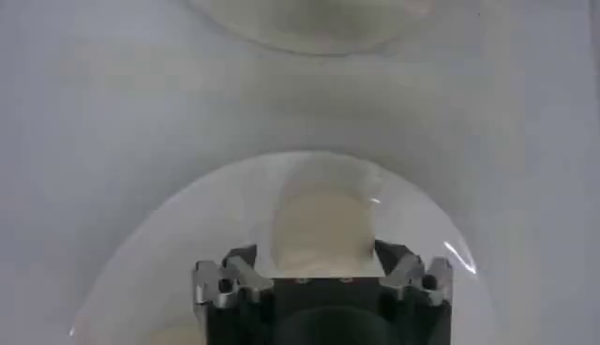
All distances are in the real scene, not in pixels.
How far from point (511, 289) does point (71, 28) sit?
41.0cm

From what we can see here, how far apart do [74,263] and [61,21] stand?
0.556 ft

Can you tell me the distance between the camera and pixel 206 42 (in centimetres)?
23.5

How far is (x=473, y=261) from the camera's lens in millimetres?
252

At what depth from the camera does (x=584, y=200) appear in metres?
0.30

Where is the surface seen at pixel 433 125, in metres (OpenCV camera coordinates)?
(0.117, -0.046, 0.270)

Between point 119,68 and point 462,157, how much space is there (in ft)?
0.94

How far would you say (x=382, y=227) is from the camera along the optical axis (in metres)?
0.23

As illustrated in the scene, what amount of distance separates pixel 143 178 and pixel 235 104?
85 millimetres

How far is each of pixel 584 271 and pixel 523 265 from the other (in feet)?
0.24

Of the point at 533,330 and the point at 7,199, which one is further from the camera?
the point at 533,330

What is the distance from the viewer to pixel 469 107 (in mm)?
280

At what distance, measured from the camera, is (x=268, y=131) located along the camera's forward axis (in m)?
0.24

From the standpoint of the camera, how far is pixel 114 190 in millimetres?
208

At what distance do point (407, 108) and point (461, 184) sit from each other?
83 mm

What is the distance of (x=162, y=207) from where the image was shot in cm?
21.0

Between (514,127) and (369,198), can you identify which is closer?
(369,198)

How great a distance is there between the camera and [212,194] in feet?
0.71

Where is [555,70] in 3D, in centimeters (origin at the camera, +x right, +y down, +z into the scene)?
(25.8, -10.8, 30.8)

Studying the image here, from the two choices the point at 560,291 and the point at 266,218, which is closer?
the point at 266,218

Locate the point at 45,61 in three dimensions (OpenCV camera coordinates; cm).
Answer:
(-17.8, -8.0, 20.9)
